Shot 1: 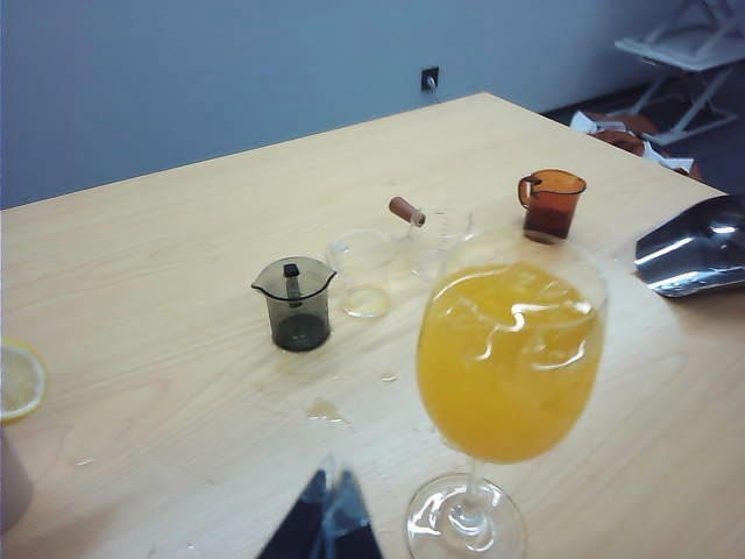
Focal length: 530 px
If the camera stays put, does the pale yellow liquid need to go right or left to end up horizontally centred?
left
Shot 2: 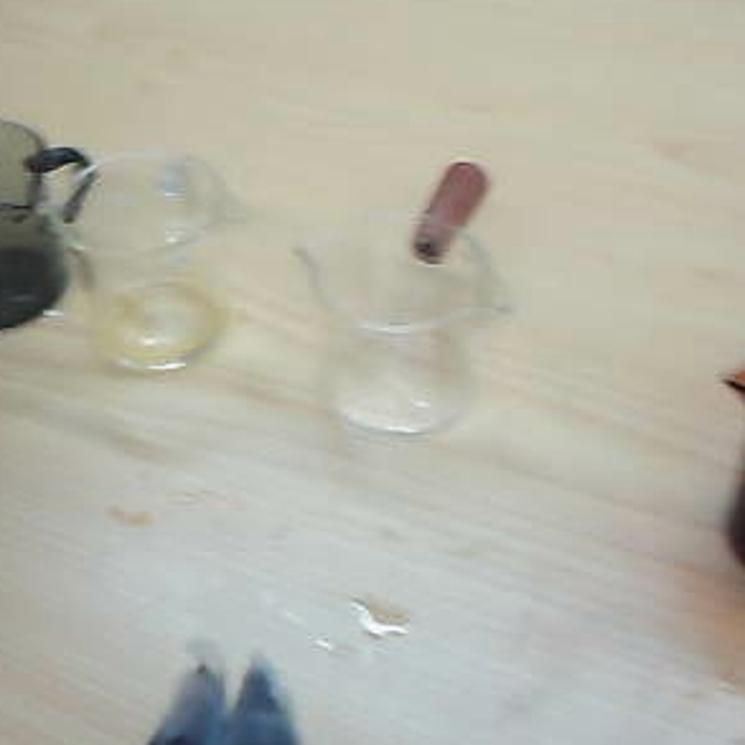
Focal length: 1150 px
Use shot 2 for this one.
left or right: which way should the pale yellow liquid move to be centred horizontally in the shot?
right
